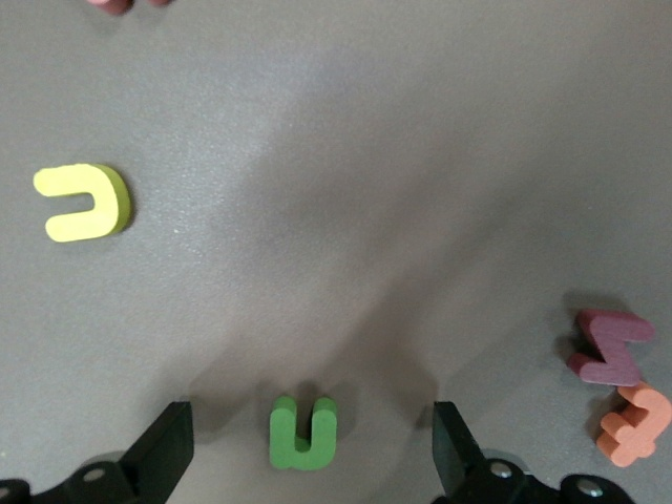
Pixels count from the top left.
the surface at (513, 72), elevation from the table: 0.000 meters
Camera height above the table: 0.135 meters
